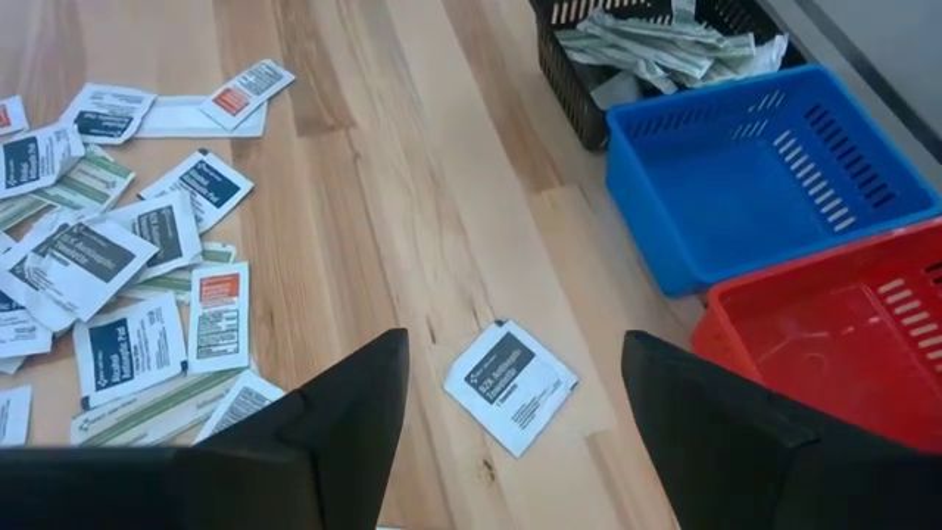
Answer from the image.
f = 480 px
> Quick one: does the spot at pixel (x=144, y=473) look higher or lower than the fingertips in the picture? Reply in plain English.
The spot at pixel (x=144, y=473) is lower in the picture.
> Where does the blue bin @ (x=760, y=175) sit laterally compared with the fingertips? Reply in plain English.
Around 0.185 m right.
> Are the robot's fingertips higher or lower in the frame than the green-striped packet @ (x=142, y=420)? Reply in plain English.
The robot's fingertips are higher in the frame.
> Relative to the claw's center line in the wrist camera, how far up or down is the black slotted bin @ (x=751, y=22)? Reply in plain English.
Target offset 0.098 m up.
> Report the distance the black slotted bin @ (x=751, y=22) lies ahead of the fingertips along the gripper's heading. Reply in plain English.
0.273 m along the approach axis.
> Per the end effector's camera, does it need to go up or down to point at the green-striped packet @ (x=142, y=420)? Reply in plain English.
Down, in its own frame.
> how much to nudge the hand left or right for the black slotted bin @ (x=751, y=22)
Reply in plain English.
For the black slotted bin @ (x=751, y=22): 0.183 m right.
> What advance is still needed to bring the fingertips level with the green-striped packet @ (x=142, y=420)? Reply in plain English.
The green-striped packet @ (x=142, y=420): 0.099 m.
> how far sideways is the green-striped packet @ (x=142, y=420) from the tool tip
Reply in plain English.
Estimate: 0.176 m left.
